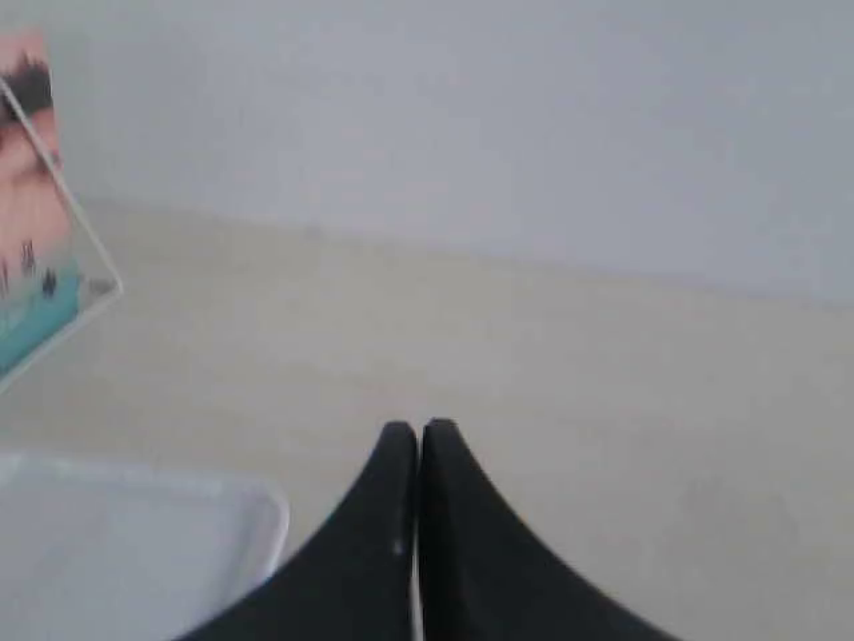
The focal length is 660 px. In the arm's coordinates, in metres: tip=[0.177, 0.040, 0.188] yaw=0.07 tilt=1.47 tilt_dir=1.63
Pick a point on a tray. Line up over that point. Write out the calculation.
Tray: pixel (274, 513)
Spot straight below the gripper: below the picture
Gap right in the picture: about -0.071 m
Gap up in the picture: about 0.183 m
Picture right, in the arm's axes = (cos(yaw), sin(yaw)) = (cos(0.07), sin(0.07)) = (0.998, 0.070)
Picture up, in the arm's axes = (-sin(yaw), cos(yaw)) = (-0.070, 0.998)
Move = gap right * picture right + gap up * picture up = -0.071 * (0.998, 0.070) + 0.183 * (-0.070, 0.998) = (-0.084, 0.178) m
New position = tip + move = (0.177, 0.040) + (-0.084, 0.178) = (0.093, 0.218) m
Distance to move = sqrt((-0.084)^2 + 0.178^2) = 0.197 m
Lined up before moving (within 0.02 m)? 0.197 >= 0.02, so no
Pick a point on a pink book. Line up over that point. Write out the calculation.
Pink book: pixel (27, 200)
Spot straight below the gripper: below the picture
Gap right in the picture: about -0.265 m
Gap up in the picture: about 0.348 m
Picture right, in the arm's axes = (cos(yaw), sin(yaw)) = (cos(0.07), sin(0.07)) = (0.998, 0.070)
Picture up, in the arm's axes = (-sin(yaw), cos(yaw)) = (-0.070, 0.998)
Move = gap right * picture right + gap up * picture up = -0.265 * (0.998, 0.070) + 0.348 * (-0.070, 0.998) = (-0.289, 0.329) m
New position = tip + move = (0.177, 0.040) + (-0.289, 0.329) = (-0.112, 0.369) m
Distance to move = sqrt((-0.289)^2 + 0.329^2) = 0.438 m
Lined up before moving (within 0.02 m)? 0.438 >= 0.02, so no
